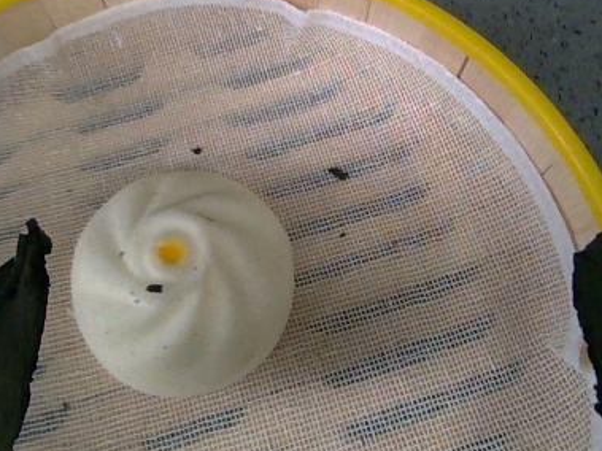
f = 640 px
pre-approach TCP alignment for the yellow-rimmed steamer basket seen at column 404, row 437 = 0.030 meters to the right, 0.075 meters down
the yellow-rimmed steamer basket forward separation from fingertips along the tool axis = 0.022 meters
